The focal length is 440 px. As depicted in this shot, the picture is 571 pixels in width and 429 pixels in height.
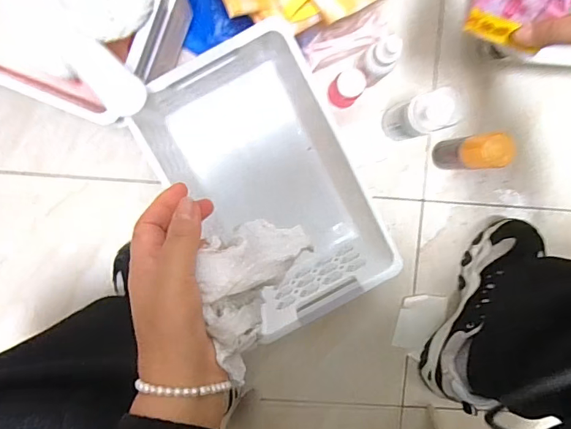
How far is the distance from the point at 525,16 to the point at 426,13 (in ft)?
0.97

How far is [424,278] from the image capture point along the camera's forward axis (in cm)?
63.3

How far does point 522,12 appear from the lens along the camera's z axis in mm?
334

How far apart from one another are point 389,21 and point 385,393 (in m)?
0.53

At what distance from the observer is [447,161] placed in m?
0.61

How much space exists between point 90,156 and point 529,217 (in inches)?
24.75

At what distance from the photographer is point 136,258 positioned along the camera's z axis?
293 millimetres

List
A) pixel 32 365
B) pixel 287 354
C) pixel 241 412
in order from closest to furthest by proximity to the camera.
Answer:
1. pixel 32 365
2. pixel 241 412
3. pixel 287 354

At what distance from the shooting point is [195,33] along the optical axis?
58.4 cm

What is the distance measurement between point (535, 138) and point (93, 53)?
56.6 cm

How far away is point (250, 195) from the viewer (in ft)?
2.01

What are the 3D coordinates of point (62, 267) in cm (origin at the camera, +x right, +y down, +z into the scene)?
(-30.8, 7.3, 60.9)

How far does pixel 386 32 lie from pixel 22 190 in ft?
1.76

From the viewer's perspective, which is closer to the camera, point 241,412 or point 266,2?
point 266,2

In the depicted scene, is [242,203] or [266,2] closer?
[266,2]

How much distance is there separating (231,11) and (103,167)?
28.4cm

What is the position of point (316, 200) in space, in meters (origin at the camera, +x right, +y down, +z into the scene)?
(0.043, -0.020, 0.612)

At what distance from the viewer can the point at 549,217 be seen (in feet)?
2.09

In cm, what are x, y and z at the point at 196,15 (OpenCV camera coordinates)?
(-11.5, -25.8, 57.3)

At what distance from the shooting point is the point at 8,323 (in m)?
0.62

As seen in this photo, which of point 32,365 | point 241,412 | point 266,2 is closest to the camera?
point 32,365

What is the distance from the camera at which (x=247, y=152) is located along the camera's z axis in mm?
604

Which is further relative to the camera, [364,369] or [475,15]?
[364,369]
